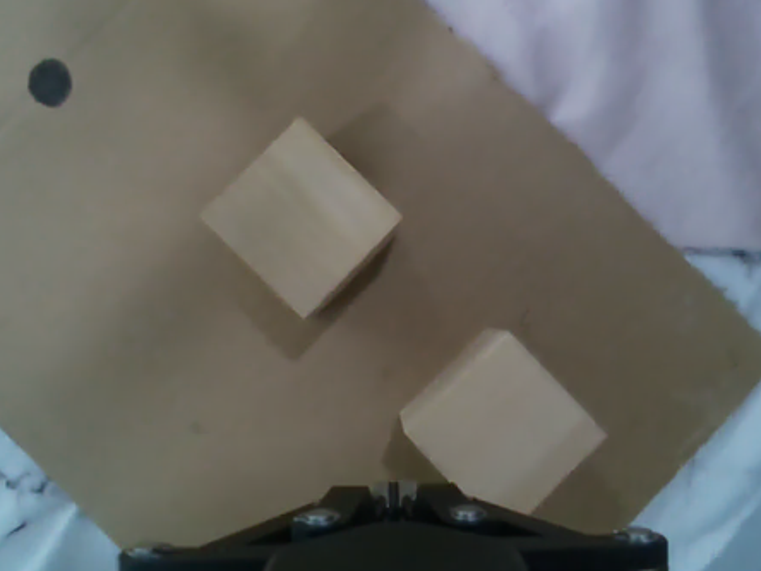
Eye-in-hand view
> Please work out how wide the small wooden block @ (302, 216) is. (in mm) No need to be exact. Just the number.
62
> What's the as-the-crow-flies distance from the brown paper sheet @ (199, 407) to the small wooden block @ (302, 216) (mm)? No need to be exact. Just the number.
117
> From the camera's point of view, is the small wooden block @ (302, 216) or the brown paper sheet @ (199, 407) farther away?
brown paper sheet
